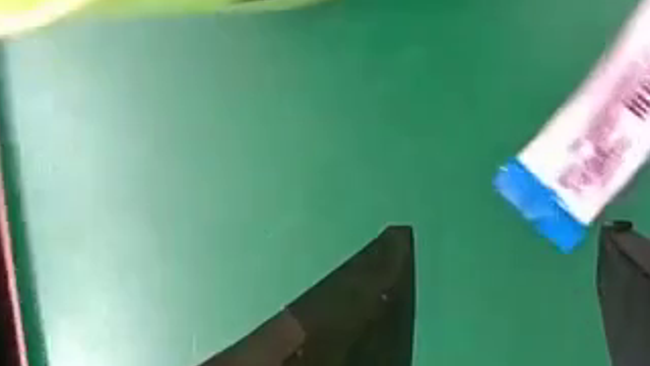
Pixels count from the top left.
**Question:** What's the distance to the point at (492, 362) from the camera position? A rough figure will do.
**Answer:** Roughly 23 centimetres from the viewpoint.

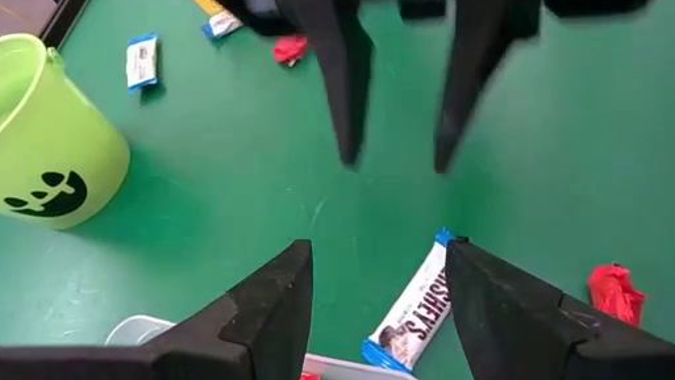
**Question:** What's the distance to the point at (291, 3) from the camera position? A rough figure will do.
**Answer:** Roughly 19 centimetres from the viewpoint.

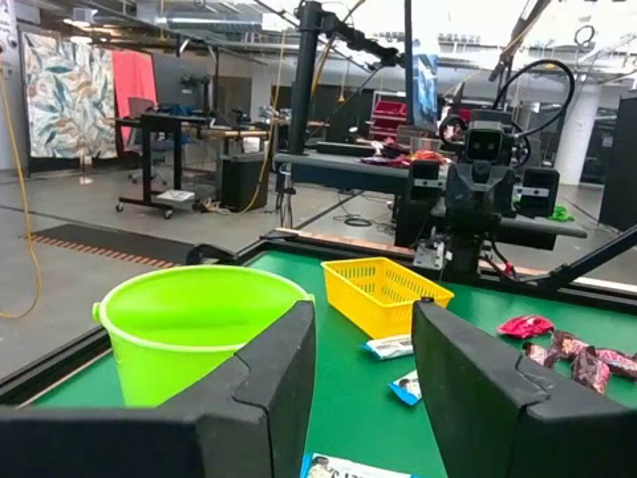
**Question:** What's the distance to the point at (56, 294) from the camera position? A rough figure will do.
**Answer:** Roughly 255 centimetres from the viewpoint.

